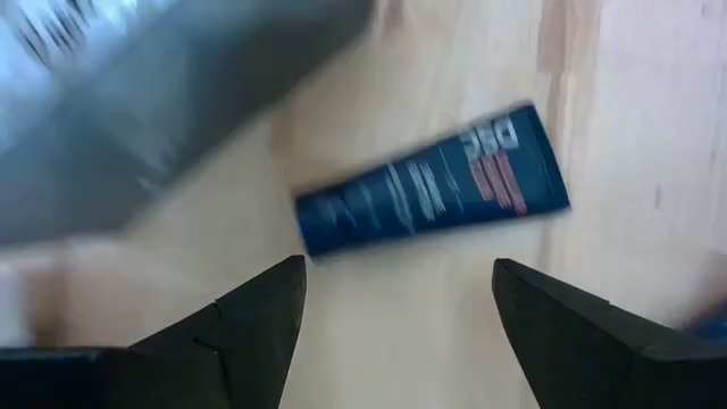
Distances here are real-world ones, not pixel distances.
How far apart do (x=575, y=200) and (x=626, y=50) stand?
2.48 inches

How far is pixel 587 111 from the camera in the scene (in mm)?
145

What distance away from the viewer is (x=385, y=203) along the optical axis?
14.2cm

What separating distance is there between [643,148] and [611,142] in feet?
0.039

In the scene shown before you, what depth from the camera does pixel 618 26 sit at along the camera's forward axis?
0.145 metres

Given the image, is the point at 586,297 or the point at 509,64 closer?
the point at 586,297

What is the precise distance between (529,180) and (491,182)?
0.015 m

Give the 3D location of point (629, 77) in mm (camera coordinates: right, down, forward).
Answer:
(104, -51, 144)

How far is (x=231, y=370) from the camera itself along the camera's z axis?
0.062 meters

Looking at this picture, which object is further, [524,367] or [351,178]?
[351,178]

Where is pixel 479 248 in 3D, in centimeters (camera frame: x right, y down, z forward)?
(4.5, 1.6, 14.8)

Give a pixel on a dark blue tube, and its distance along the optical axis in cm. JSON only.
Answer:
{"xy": [432, 195], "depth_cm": 14.1}

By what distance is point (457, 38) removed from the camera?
153 mm

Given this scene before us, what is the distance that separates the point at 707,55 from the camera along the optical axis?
140 millimetres

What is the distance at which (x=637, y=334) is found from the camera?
0.062 meters

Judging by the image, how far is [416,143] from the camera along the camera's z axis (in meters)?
0.153

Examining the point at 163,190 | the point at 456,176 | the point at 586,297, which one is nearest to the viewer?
the point at 586,297
